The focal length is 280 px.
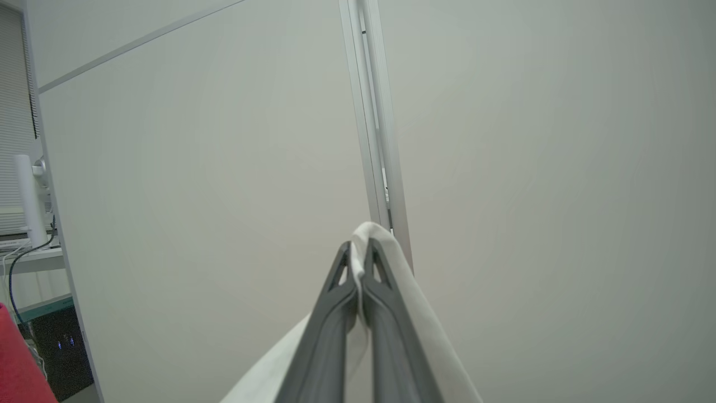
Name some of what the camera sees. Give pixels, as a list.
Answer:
- white sleeve [408,303]

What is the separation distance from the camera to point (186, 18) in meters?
0.580

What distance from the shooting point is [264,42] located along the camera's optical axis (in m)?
0.549

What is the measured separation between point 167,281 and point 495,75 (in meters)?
0.815

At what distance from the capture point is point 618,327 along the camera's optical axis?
1.509ft

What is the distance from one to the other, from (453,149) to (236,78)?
46.6cm

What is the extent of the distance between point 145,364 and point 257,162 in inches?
23.89

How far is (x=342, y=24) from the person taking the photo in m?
0.496

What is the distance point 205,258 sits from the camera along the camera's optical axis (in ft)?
2.057

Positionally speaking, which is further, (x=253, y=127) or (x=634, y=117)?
(x=253, y=127)

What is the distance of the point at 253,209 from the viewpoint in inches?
23.47

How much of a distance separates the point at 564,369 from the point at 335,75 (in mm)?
687

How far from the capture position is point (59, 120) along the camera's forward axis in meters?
0.660

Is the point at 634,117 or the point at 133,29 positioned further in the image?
the point at 133,29

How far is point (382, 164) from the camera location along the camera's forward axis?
52.4cm

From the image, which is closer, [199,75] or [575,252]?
[575,252]

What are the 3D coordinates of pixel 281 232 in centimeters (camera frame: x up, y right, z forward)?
(-1.8, -15.9, 57.6)

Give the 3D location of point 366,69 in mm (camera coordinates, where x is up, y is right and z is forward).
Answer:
(279, 16, 498)
